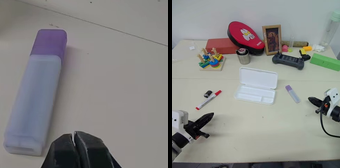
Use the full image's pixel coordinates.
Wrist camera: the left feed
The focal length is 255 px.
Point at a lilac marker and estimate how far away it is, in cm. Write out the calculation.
Position in the image: (35, 96)
Opposite edges: (19, 87), (54, 95)
Size in pixels = √((54 - 19)² + (95 - 87)²) = 36 px
Actual size ≈ 2.6 cm
Depth = focal length · actual size / size in pixels = 255 · 2.6 / 36 = 18.4 cm
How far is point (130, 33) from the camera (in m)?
0.234
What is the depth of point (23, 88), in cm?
18.0
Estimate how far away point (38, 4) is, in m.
0.273
